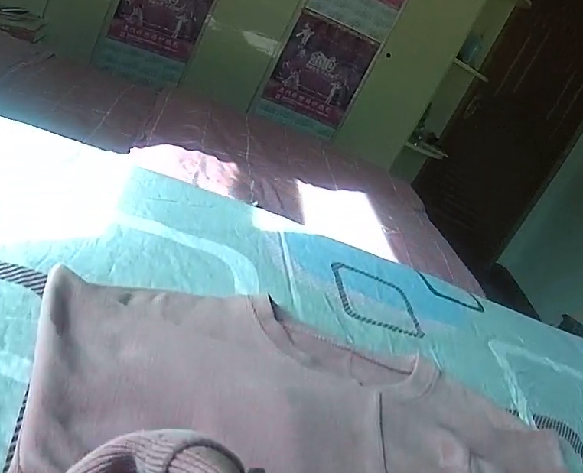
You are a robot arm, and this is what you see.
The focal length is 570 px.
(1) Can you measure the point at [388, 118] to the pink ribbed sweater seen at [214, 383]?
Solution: Just about 2.56 m.
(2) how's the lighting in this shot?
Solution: dim overall, with blown-out sunlit patches
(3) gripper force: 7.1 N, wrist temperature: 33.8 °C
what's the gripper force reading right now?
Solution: the gripper force is reading 7.1 N.
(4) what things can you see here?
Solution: a pinkish long-sleeved top on a teal patterned sheet, a pink cover behind it, posters on a greenish wall or cabinet, small corner shelves and a dark brown door.
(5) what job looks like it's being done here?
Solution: probably laying out or folding clothes
